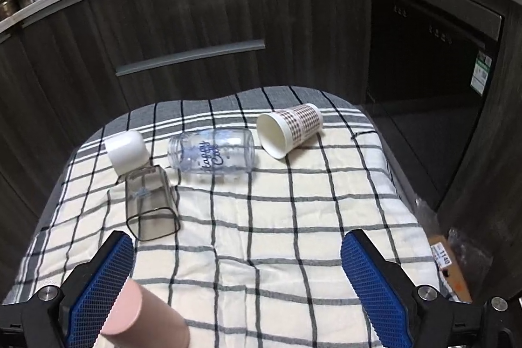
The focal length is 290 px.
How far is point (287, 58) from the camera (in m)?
1.038
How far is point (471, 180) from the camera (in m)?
0.492
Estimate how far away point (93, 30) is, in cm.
91.8
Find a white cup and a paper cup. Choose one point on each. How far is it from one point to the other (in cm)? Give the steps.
White cup: at (125, 147), depth ≈ 45.3 cm
Paper cup: at (283, 130), depth ≈ 41.3 cm
Gap across the image ≈ 25.3 cm
Depth gap = 45.3 − 41.3 = 4.0 cm
Total distance = √(gap across the image² + depth gap²) = √(25.3² + 4.0²) = 25.6 cm
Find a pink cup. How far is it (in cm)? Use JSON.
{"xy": [143, 325], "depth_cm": 19.7}
